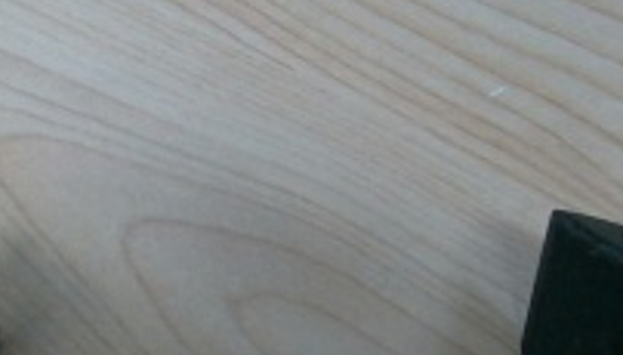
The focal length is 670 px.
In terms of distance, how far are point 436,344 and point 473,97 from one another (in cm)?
4.9

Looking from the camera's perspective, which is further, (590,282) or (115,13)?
(115,13)

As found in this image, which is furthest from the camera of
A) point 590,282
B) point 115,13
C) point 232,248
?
point 115,13

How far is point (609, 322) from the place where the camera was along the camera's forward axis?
0.270ft

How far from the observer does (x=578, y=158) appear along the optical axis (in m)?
0.13

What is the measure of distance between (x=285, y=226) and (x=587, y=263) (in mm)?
46

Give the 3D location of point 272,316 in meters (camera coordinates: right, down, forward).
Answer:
(-0.006, 0.022, 0.106)

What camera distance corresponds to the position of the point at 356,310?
0.11m

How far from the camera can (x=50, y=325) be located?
0.324ft

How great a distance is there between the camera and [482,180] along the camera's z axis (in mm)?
124

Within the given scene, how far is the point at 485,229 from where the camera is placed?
0.12 metres

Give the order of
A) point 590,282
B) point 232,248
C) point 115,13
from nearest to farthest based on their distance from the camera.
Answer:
point 590,282 < point 232,248 < point 115,13

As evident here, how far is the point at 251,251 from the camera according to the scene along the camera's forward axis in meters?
0.11

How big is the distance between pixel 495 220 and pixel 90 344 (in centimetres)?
7.0

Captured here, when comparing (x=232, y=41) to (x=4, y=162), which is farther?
(x=232, y=41)

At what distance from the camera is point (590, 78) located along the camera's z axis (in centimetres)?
13.9

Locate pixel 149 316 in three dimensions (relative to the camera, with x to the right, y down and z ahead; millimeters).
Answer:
(-25, 22, 102)

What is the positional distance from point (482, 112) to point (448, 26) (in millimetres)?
21

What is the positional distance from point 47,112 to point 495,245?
3.20 inches

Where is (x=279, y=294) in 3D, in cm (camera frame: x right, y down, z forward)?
(-0.5, 1.9, 10.7)

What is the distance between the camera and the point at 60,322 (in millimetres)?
99

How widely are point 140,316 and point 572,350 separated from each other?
60mm
